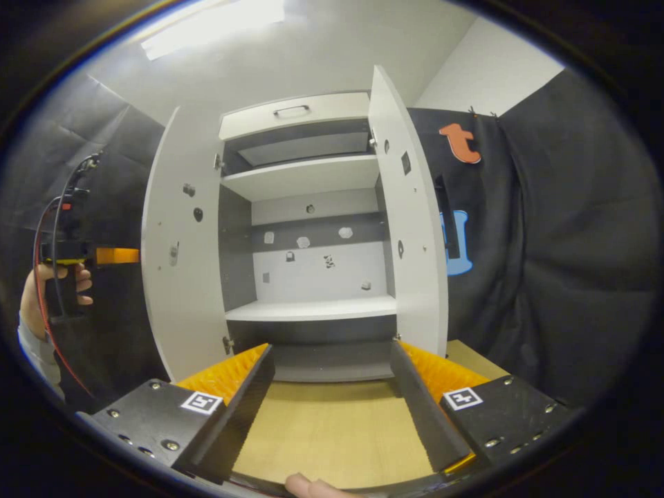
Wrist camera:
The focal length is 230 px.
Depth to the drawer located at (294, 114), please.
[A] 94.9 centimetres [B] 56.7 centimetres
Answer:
B
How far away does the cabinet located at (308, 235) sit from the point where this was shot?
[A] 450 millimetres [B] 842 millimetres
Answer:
B
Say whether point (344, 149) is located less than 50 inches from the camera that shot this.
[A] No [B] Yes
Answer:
B
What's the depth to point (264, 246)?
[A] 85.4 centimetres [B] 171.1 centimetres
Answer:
A
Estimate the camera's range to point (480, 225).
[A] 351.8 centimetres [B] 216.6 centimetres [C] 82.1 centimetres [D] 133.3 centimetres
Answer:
C
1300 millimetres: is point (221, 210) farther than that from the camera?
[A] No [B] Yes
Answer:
A
